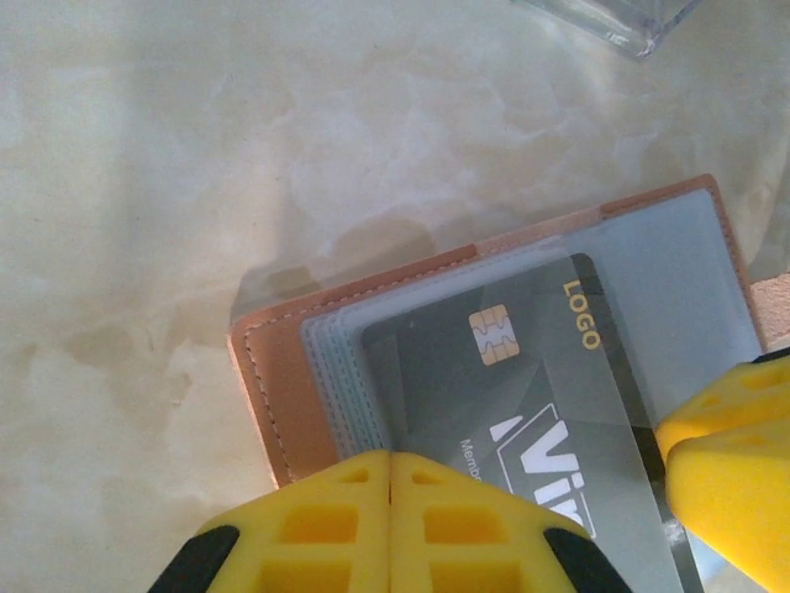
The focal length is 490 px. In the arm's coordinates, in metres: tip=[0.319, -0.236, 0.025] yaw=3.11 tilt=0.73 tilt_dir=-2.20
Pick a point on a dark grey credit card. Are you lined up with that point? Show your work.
Dark grey credit card: pixel (494, 371)
Going straight down, the gripper lands at: (368, 467)
Error right in the picture ≈ 0.020 m
Error up in the picture ≈ 0.020 m
Picture right, in the arm's axes = (cos(yaw), sin(yaw)) = (cos(3.11), sin(3.11)) = (-1.000, 0.032)
Picture up, in the arm's axes = (-sin(yaw), cos(yaw)) = (-0.032, -1.000)
Move = error right × picture right + error up × picture up = 0.020 × (-1.000, 0.032) + 0.020 × (-0.032, -1.000) = (-0.021, -0.019) m
Goal = tip + move = (0.319, -0.236) + (-0.021, -0.019) = (0.298, -0.255) m
Length of the move = √((-0.021)² + (-0.019)²) = 0.028 m
Lined up (within 0.02 m)? 0.028 ≥ 0.02, so no
